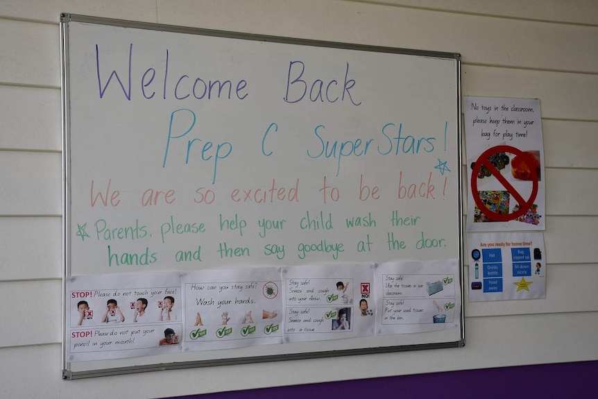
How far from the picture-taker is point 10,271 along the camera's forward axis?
1.57 meters

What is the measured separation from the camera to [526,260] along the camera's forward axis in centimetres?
207

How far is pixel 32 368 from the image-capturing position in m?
1.58

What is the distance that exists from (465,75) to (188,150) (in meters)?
1.08

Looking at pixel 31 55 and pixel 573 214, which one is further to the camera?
pixel 573 214

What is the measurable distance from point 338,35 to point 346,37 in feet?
0.11

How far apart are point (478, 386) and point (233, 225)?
1106mm

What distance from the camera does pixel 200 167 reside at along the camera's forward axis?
1728 mm

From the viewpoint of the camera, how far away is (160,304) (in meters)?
1.67

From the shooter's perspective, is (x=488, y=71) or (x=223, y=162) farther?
(x=488, y=71)

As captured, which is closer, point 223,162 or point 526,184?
point 223,162

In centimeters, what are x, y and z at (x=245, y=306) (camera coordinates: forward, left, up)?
(175, 17, -35)

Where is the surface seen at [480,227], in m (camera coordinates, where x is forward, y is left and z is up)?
(2.02, -0.68, -0.11)

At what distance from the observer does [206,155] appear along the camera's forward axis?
1735mm

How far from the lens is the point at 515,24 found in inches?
83.7

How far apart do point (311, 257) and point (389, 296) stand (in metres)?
0.32

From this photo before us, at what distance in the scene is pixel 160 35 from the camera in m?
1.71

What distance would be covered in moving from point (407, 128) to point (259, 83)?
0.56 m

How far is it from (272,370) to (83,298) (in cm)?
64

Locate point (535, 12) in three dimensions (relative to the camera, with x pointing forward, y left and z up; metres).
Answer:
(2.15, -0.94, 0.74)

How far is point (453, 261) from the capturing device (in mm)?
1970
